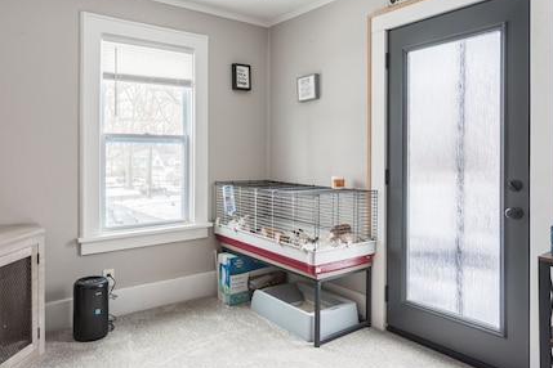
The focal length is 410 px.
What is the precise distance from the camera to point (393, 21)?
112 inches

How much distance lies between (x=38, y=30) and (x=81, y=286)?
1786 mm

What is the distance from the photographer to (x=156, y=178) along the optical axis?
10.9 ft

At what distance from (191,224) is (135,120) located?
1006 millimetres

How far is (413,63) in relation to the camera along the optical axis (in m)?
2.81

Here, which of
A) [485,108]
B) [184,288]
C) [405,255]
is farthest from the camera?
[184,288]

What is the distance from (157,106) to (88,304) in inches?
63.1

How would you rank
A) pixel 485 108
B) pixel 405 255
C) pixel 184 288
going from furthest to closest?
1. pixel 184 288
2. pixel 405 255
3. pixel 485 108

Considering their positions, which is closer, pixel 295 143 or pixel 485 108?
pixel 485 108

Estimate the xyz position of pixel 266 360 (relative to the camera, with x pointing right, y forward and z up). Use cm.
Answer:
(-7, 252, -108)

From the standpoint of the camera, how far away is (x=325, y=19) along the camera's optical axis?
11.0 ft

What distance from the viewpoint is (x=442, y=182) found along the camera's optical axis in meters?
2.71

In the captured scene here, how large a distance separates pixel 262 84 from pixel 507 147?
221 cm

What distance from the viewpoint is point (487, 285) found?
2.54 m

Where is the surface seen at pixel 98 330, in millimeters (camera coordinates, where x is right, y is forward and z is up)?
(-1200, 2654, -984)

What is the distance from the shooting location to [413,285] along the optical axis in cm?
290

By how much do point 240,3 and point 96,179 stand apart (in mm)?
1895

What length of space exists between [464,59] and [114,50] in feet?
7.96

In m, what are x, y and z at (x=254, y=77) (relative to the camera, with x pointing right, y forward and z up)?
(-0.22, 3.84, 1.02)

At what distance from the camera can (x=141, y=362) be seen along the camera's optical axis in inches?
95.2

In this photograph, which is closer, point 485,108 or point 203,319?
point 485,108

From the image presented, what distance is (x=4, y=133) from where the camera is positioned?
99.6 inches

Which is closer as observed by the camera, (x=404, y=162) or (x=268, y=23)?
(x=404, y=162)
